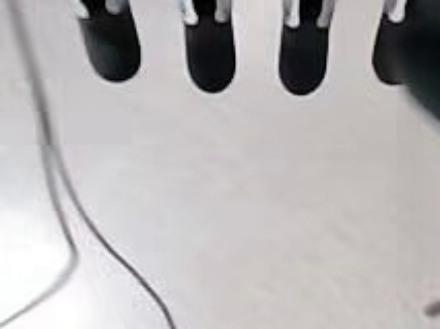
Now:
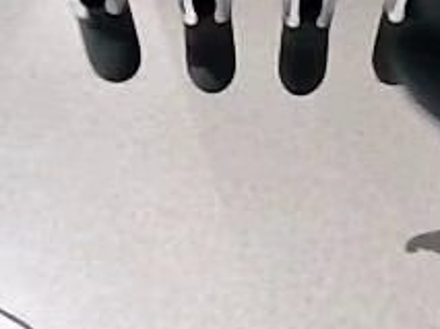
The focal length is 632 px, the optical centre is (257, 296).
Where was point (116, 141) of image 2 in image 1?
[311, 143]
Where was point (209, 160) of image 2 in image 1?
[403, 186]
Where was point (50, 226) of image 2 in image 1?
[223, 213]
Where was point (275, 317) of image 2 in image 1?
out of view
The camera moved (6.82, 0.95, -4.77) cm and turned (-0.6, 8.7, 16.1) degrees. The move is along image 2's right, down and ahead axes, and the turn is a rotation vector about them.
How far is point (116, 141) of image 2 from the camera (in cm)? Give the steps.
In image 1: (311, 143)
Lens distortion: small
Without the rotation = (311, 143) rotated by (0.6, -8.7, -16.1) degrees = (170, 140)
Parallax in x = 170 - 116 = 54 px
Pixels from centre = 170 - 257 = -87 px
Depth = (focal length × move right - pixels from centre × move ahead) / parallax = (632 × 6.82 - (-87) × (-4.77)) / 54 = (4310.24 - 414.99) / 54 = 3895.25 / 54 = 72.1 cm
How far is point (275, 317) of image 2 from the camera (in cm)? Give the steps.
In image 1: out of view, so can't triangulate
Depth ≈ 69.1 cm
